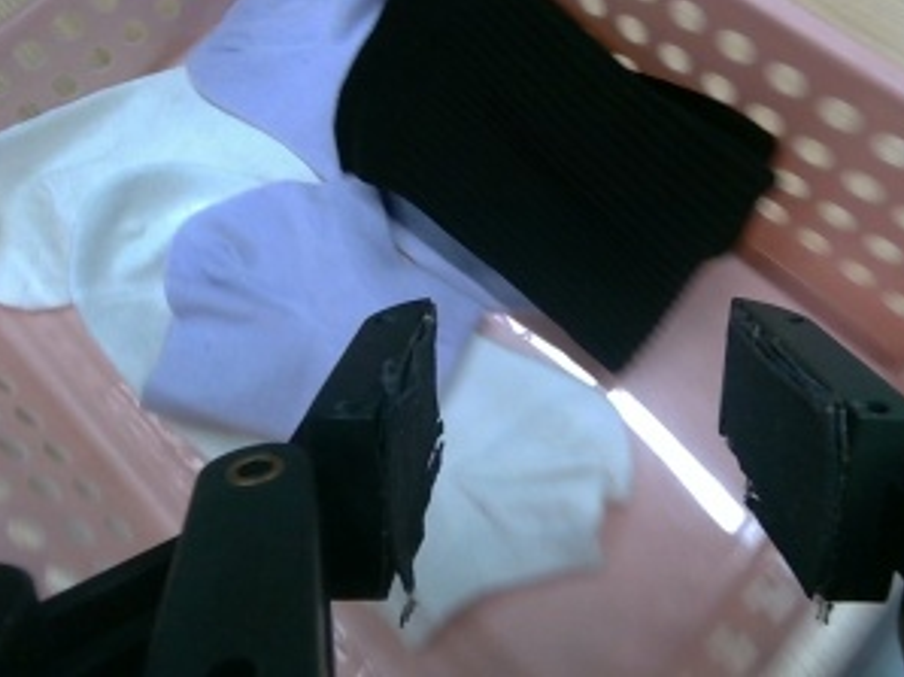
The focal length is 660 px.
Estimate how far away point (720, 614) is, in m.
0.179
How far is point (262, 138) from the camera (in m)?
0.235
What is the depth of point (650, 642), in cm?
18.1
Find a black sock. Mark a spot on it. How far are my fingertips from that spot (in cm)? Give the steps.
Where the fingertips would meet: pixel (575, 362), depth ≈ 11.2 cm
Black sock: pixel (580, 168), depth ≈ 17.8 cm
Forward = object depth - fingertip depth = 17.8 - 11.2 = 6.6 cm
Right of the fingertips ≈ 0.7 cm
Down from the fingertips ≈ -4.8 cm
Distance = √(forward² + right² + down²) = √(6.6² + 0.7² + (-4.8)²) = 8.2 cm
